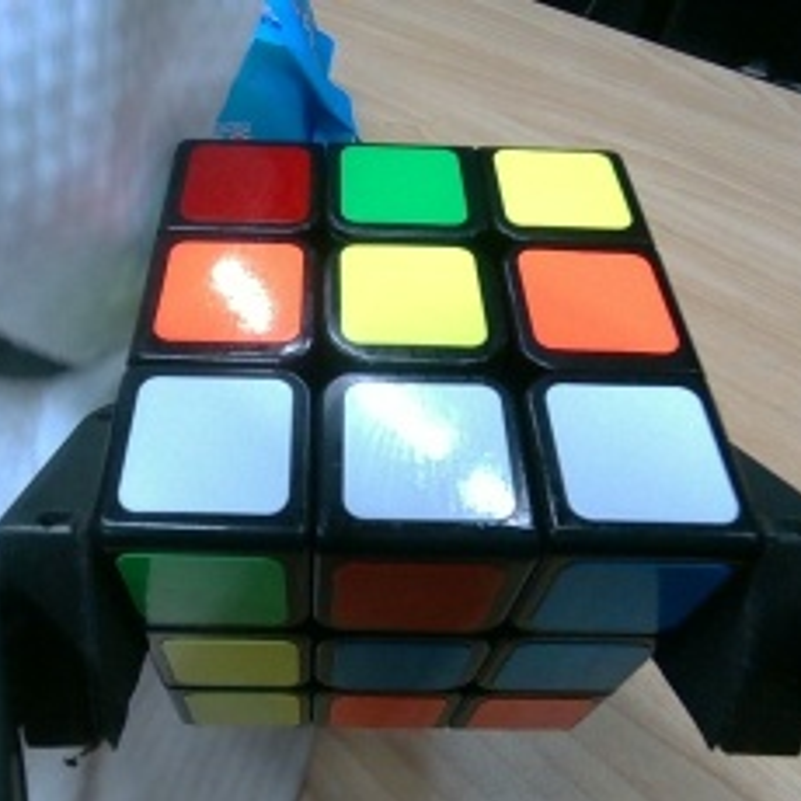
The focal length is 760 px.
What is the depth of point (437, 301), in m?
0.080
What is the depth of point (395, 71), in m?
0.379
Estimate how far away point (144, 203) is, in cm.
9.0
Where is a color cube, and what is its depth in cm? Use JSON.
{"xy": [426, 513], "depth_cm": 6.6}
